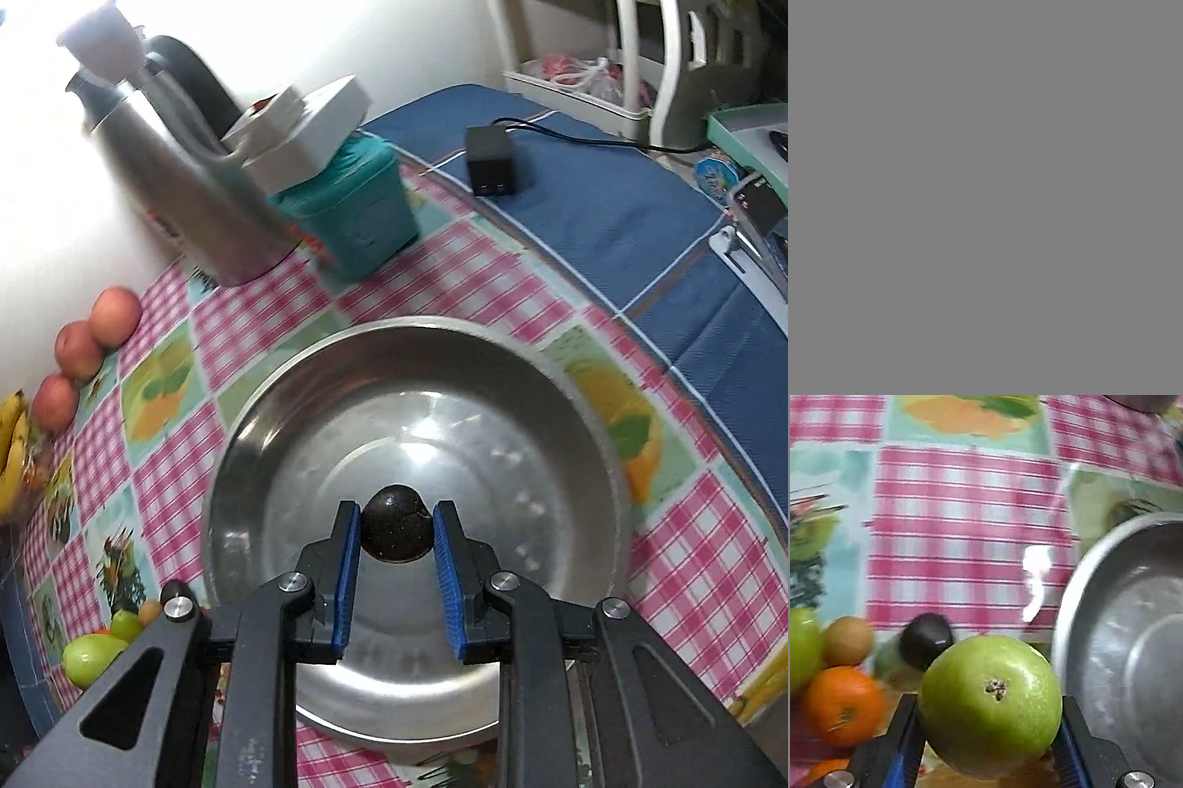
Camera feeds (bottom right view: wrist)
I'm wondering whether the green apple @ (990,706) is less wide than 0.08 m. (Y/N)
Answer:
Y
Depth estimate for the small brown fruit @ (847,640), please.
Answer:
17.8 cm
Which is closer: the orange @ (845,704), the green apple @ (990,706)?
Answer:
the green apple
